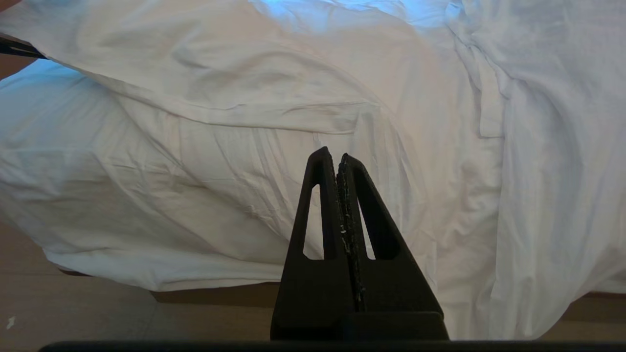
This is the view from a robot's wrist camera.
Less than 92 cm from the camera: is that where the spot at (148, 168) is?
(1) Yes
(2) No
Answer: 1
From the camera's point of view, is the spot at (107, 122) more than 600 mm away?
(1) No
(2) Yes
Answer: 1
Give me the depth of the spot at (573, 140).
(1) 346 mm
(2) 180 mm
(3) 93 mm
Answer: 1
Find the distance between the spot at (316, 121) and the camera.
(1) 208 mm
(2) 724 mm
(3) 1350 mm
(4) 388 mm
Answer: 4
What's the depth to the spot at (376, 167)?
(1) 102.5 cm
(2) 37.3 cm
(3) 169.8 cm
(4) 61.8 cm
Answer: 2
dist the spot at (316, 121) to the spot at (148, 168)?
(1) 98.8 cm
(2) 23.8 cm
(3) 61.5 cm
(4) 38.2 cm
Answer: 2
